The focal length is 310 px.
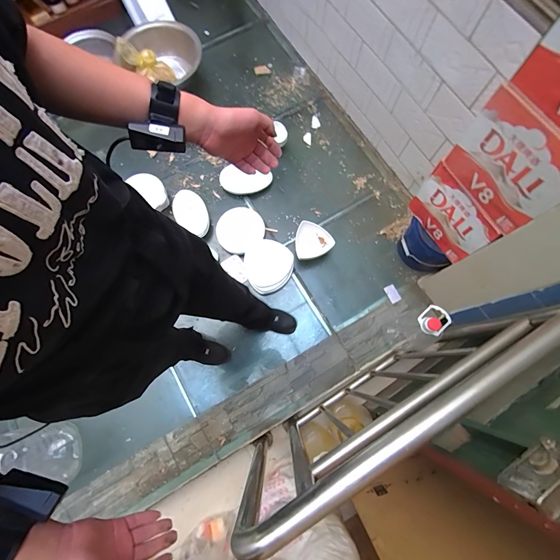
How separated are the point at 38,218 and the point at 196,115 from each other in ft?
0.906

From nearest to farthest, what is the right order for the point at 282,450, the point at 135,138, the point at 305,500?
the point at 135,138
the point at 305,500
the point at 282,450

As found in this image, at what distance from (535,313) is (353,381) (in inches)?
29.39

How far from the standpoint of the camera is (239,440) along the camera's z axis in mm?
1278

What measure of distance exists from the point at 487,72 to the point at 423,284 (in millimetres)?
813

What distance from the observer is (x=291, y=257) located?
1.456 m

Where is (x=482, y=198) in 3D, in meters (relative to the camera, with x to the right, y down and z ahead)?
(0.598, -0.242, 0.911)

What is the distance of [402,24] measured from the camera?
1114 mm

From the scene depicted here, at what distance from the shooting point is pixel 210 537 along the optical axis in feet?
3.998

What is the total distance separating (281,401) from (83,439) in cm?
83.8

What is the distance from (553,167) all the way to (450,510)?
111.2 centimetres

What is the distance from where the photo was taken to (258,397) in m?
1.320

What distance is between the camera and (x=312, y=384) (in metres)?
1.345

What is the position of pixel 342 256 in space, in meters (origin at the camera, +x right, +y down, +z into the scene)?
(0.309, -0.117, 1.514)

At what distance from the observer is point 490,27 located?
34.36 inches

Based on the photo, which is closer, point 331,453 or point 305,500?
point 305,500

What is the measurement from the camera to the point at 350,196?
1.572 meters

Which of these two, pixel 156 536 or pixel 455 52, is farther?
pixel 455 52

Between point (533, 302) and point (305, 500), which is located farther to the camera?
point (533, 302)

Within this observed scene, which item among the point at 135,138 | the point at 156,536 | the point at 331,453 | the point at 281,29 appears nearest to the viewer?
the point at 135,138

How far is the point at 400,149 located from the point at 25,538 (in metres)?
1.708

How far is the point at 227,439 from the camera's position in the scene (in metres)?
1.280

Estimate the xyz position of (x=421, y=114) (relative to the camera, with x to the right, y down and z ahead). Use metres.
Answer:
(0.579, -0.674, 1.256)
